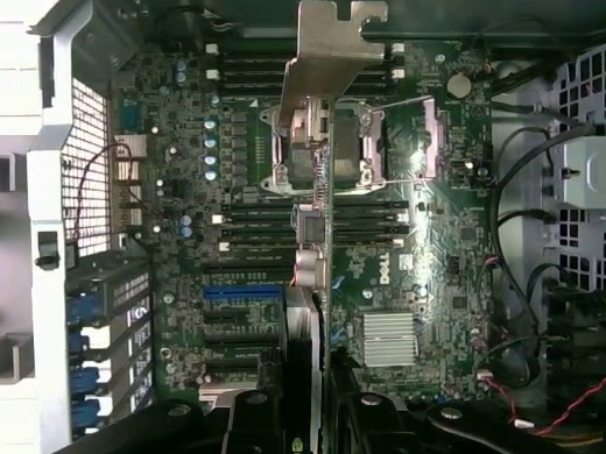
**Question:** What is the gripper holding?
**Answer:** It is holding a thin circuit board card with a metal bracket, seen edge-on.

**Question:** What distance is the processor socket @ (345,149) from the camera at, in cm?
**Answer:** 37.7

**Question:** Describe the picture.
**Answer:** A gripper holds an expansion card with a metal bracket above a green Dell motherboard inside an open computer case.

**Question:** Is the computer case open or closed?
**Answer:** The case is open, with the motherboard exposed.

